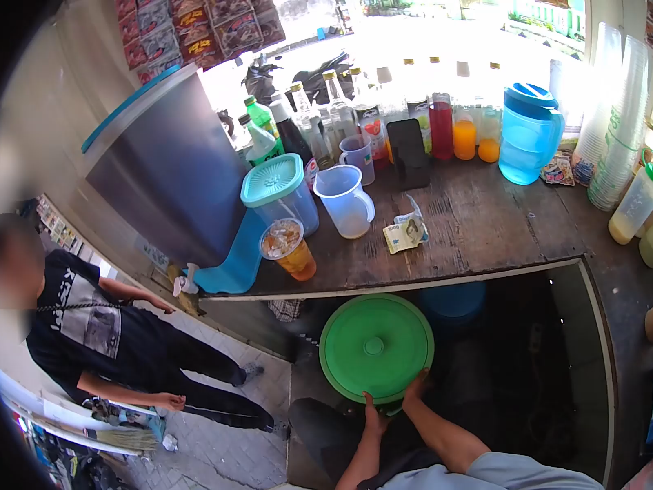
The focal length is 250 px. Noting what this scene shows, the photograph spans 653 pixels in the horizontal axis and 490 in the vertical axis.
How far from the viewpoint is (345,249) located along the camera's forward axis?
20.76 inches

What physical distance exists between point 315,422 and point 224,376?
851 millimetres

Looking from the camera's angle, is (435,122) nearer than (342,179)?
No

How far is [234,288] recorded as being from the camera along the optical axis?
546 millimetres

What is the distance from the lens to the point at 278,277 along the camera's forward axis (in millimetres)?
541

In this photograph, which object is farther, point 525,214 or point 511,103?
point 525,214

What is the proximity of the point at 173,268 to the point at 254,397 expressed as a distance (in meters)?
1.065

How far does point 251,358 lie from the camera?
4.522 feet

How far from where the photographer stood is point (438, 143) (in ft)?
1.842

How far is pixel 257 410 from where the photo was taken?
1.039 metres

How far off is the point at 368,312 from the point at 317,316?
336 mm

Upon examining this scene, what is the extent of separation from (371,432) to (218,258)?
52.8 centimetres

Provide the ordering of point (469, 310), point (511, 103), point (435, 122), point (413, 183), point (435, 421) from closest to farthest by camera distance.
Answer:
point (511, 103)
point (435, 421)
point (435, 122)
point (469, 310)
point (413, 183)

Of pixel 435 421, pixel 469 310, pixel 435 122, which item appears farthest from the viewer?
pixel 469 310

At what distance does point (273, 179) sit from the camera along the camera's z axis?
505 mm

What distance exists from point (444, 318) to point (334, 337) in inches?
13.94

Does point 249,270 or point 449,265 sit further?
point 249,270

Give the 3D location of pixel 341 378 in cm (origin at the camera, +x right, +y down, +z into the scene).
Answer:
(3.4, 38.3, 65.0)

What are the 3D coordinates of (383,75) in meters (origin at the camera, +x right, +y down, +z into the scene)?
(0.112, -0.368, 0.446)

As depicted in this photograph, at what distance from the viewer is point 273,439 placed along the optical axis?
1099 millimetres

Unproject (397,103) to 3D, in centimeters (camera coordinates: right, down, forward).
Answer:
(15.7, -33.6, 51.0)

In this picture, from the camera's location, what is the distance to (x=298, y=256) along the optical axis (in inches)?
18.08

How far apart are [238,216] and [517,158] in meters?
0.638
